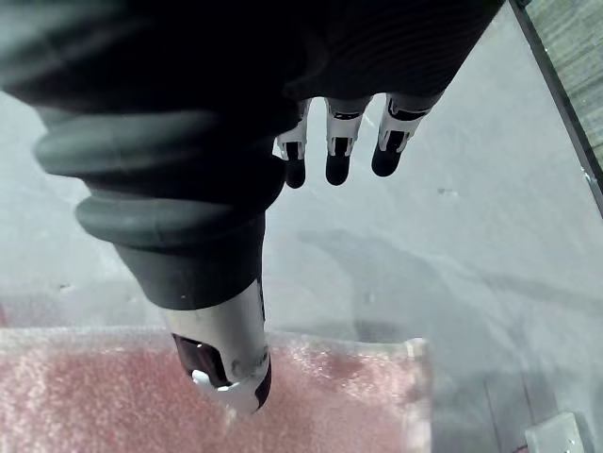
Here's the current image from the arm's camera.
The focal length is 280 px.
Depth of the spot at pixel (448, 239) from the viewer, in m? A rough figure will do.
About 0.32 meters.
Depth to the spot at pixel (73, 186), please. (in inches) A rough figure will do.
About 7 inches.
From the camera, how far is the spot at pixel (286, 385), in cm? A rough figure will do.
About 19 centimeters.
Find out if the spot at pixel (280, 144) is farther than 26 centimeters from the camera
No.
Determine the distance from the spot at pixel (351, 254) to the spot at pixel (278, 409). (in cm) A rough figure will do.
About 13 centimeters.
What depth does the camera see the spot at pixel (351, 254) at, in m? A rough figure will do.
About 0.25 meters.
